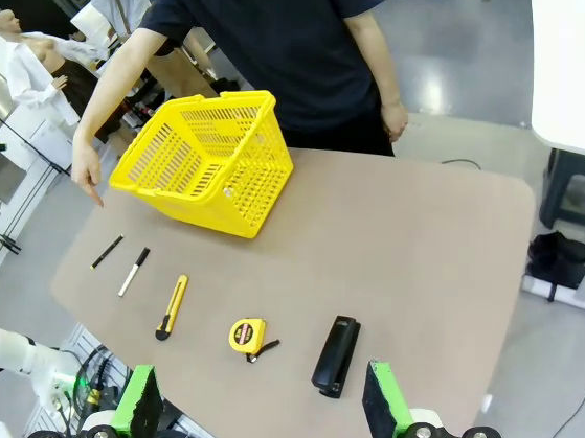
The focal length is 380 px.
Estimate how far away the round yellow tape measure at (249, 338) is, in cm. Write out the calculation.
Real span ≈ 6.5 cm
Opposite edges: (234, 349), (266, 327)
Apparent span = sqrt((266 - 234)^2 + (349 - 327)^2) = 39 px
Distance = focal length * real span / apparent span = 380 * 6.5 / 39 = 63.3 cm
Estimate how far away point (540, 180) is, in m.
1.368
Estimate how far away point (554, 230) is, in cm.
121.8
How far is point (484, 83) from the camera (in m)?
1.754
